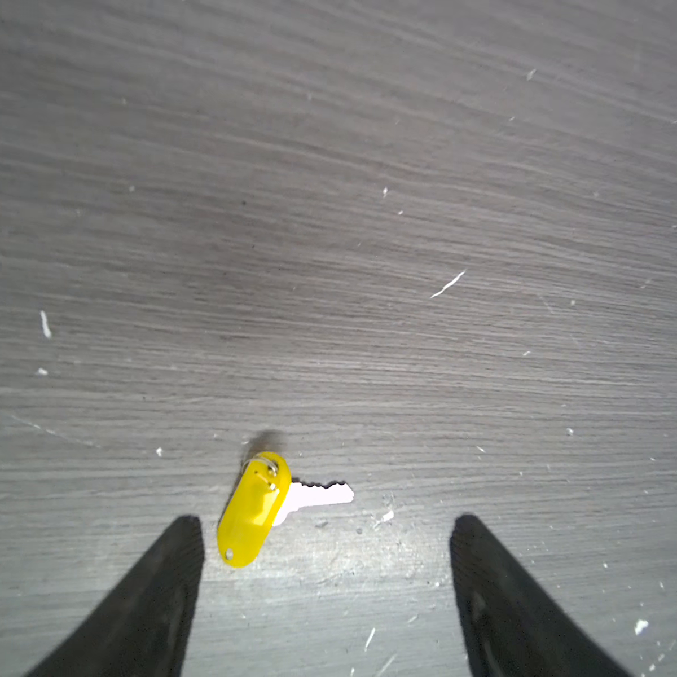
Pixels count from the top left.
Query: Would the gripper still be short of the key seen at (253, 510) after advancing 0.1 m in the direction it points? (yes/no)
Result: No.
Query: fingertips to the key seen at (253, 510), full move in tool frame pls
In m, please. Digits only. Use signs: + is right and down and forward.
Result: [-0.029, 0.054, 0.052]
